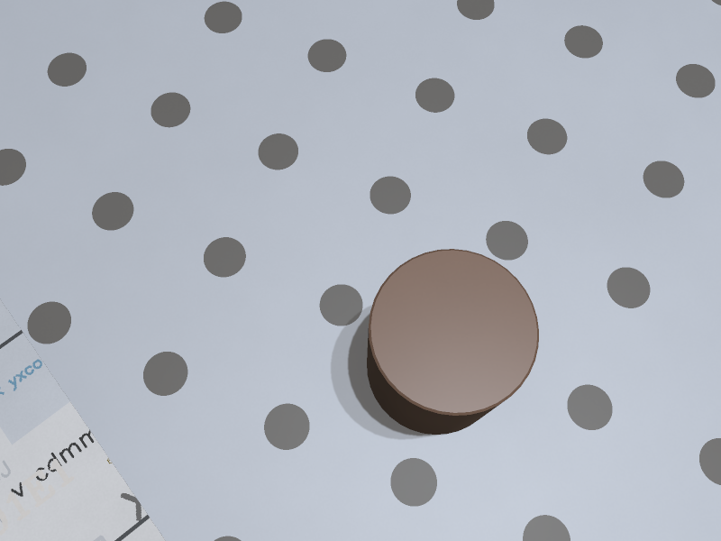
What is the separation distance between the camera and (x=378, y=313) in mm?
205

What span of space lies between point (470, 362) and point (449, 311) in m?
0.01

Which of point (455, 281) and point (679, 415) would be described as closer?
point (455, 281)

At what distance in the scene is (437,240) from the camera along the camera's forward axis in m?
0.27

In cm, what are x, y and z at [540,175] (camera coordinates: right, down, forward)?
(6.9, -3.7, 28.1)

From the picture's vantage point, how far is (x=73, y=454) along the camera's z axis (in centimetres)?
24.8

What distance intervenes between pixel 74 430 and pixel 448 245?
0.15m

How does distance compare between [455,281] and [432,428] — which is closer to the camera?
[455,281]

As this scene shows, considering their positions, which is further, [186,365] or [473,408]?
[186,365]

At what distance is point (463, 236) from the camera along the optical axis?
27.3 cm

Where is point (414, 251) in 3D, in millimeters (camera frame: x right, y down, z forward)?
(20, -7, 271)

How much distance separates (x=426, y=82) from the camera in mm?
293

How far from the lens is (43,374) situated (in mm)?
257

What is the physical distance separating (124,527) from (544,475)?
141mm

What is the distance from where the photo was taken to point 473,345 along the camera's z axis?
202mm

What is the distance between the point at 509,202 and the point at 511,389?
3.91 inches

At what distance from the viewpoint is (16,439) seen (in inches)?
9.83
